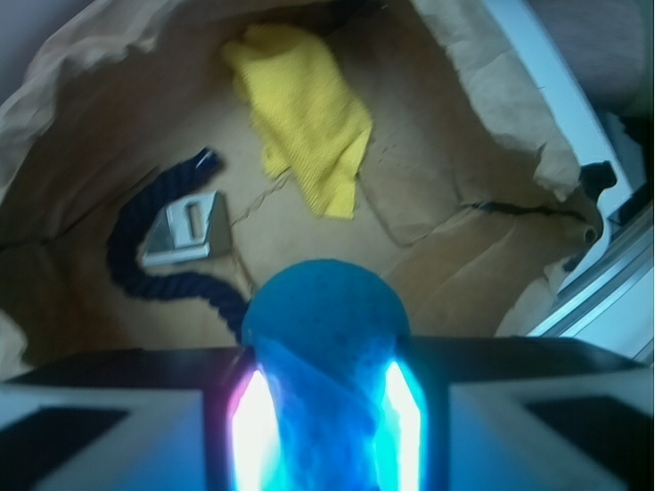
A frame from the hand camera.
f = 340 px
how far away is pixel (441, 176) from the yellow cloth at (302, 118)
No need to be exact. About 11 centimetres.
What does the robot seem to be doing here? It seems to be picking up or putting down a blue object in a space lined with brown paper.
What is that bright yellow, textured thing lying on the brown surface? A yellow cloth
Please report the distance between the lens and the yellow cloth at (302, 118). No need to be exact. About 20 centimetres.
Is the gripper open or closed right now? It is open, with its fingers apart on either side of a blue rounded object.
